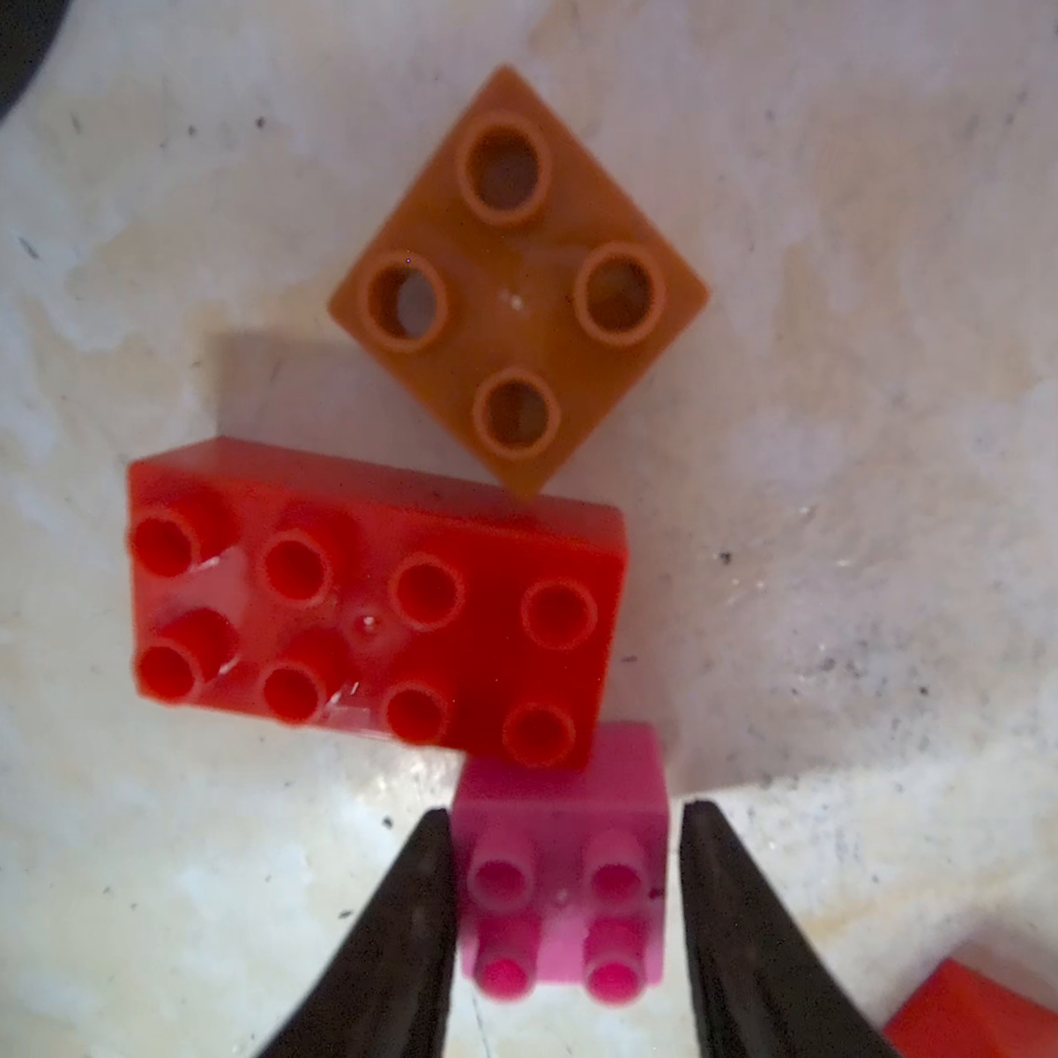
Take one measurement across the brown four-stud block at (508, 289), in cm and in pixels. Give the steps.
Actual span ≈ 3.1 cm
Edge pixels: (410, 391), (614, 181)
Span in pixels = √((614 - 410)² + (391 - 181)²) = 293 px
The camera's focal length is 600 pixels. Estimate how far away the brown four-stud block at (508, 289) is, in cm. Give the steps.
Distance from the camera = focal length × actual span / span in pixels = 600 × 3.1 / 293 = 6.3 cm
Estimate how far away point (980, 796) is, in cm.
10.5
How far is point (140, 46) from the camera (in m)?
0.08
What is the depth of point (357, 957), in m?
0.07
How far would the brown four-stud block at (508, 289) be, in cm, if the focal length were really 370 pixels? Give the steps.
Distance from the camera = focal length × actual span / span in pixels = 370 × 3.1 / 293 = 3.9 cm
